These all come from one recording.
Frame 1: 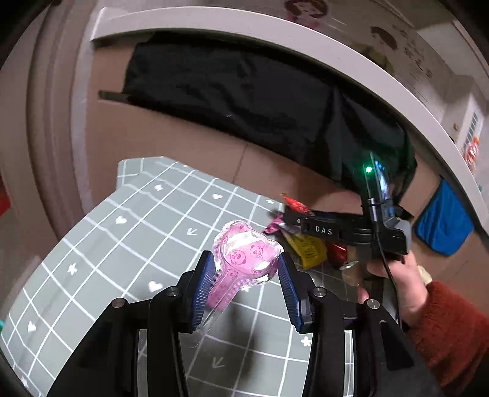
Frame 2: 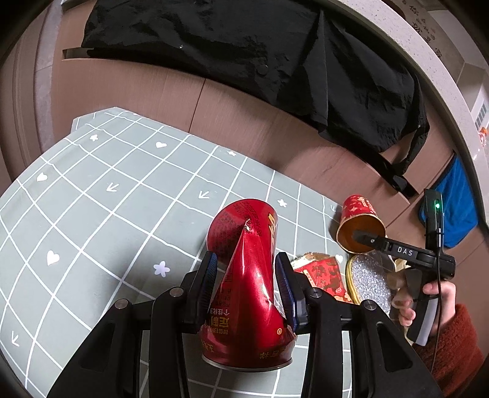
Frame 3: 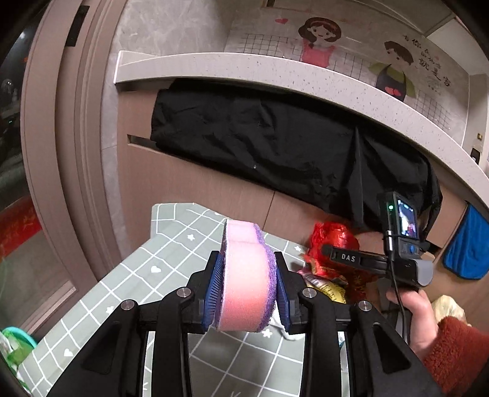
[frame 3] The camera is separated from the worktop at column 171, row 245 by 31 centimeters.
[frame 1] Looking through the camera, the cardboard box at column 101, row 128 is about 38 centimeters away.
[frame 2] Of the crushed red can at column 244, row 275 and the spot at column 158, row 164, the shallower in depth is the crushed red can at column 244, row 275.
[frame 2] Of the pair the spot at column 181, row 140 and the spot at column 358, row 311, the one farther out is the spot at column 181, row 140.
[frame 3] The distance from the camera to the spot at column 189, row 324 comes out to 6 centimeters.
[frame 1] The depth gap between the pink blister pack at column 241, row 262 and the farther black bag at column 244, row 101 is 16 centimeters.
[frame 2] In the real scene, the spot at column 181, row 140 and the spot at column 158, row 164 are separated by 7 centimeters, point to point.
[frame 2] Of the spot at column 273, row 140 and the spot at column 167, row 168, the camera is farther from the spot at column 273, row 140.
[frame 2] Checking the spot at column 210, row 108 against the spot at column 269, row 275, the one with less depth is the spot at column 269, row 275.
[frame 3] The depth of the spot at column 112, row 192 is 53 centimeters.
